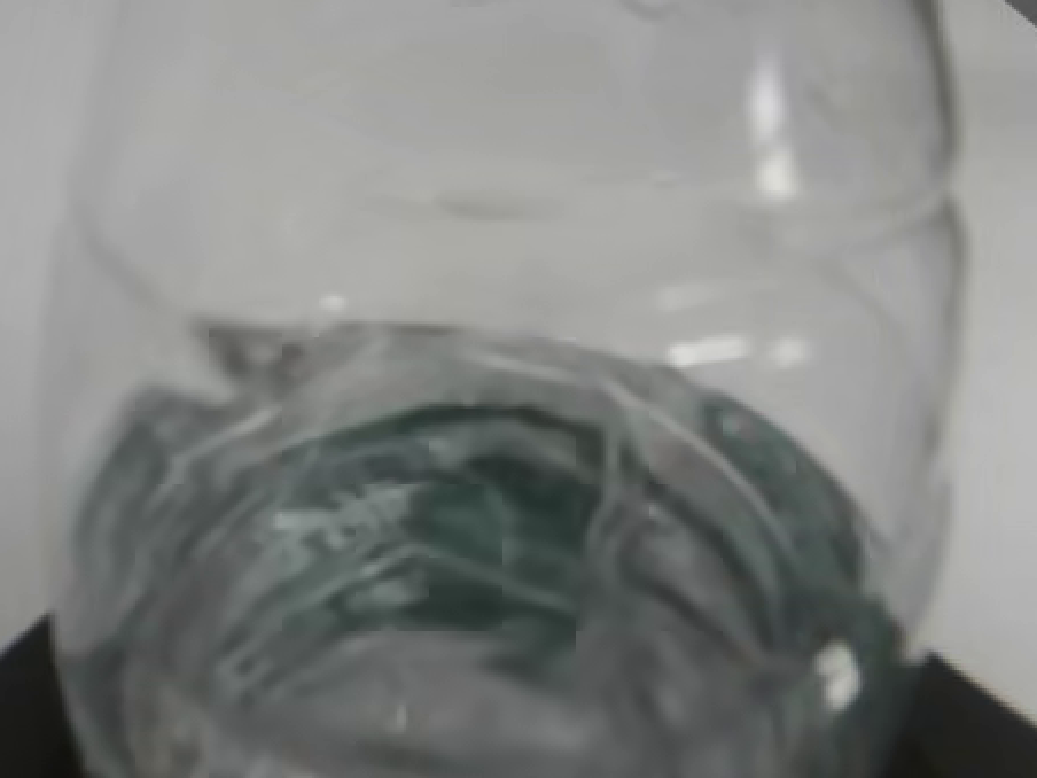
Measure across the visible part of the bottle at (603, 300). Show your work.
Physical span ≈ 24.2 cm
Edge pixels: (56, 300), (957, 300)
Span in the image = 957 - 56 = 901 px
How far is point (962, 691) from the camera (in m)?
0.083
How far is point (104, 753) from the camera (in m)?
0.088
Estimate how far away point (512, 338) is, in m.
0.278
